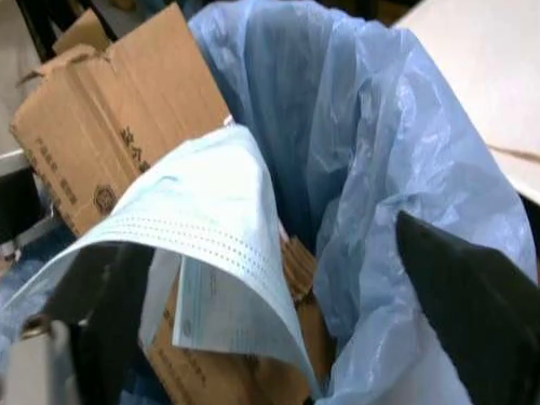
Q: Depth of the spot at (157, 57) from the viewer?
A: 215 mm
Q: Depth of the spot at (514, 151) from the viewer?
A: 271 mm
Q: Depth of the spot at (354, 67) from the viewer?
A: 207 mm
Q: Depth of the spot at (507, 130) from the viewer?
A: 282 mm
Q: Depth of the spot at (478, 66) from the viewer?
A: 327 mm
Q: Depth of the spot at (526, 131) from the viewer?
A: 279 mm
